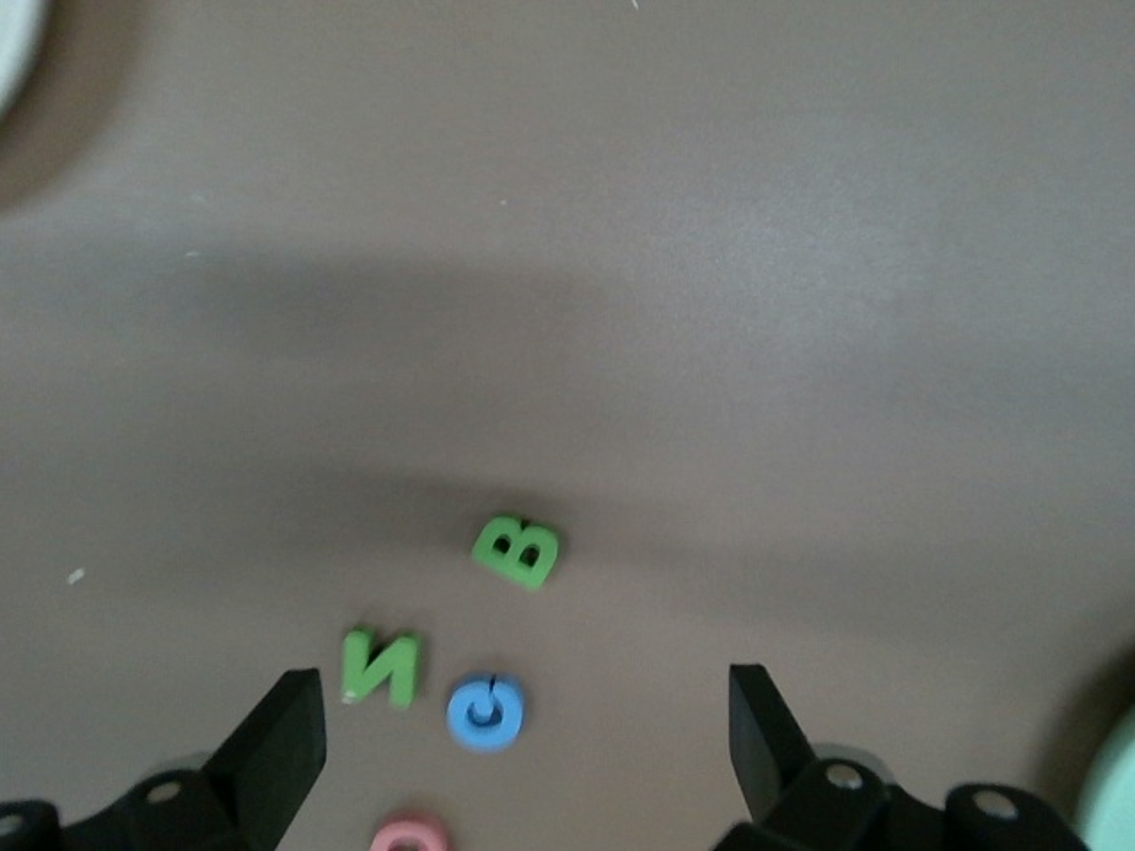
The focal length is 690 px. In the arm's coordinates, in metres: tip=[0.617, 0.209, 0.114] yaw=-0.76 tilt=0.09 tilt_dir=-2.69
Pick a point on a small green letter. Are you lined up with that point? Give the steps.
Small green letter: pixel (515, 548)
Going straight down, the gripper lands at: (551, 517)
Error right in the picture ≈ -0.014 m
Error up in the picture ≈ -0.010 m
Picture right, in the arm's axes = (cos(yaw), sin(yaw)) = (cos(-0.76), sin(-0.76)) = (0.725, -0.689)
Picture up, in the arm's axes = (-sin(yaw), cos(yaw)) = (0.689, 0.725)
Move = error right × picture right + error up × picture up = -0.014 × (0.725, -0.689) + (-0.010) × (0.689, 0.725) = (-0.017, 0.002) m
Target = tip + move = (0.617, 0.209) + (-0.017, 0.002) = (0.600, 0.211) m
Distance to move = √((-0.017)² + 0.002²) = 0.017 m
Lined up (within 0.02 m)? 0.017 < 0.02, so yes
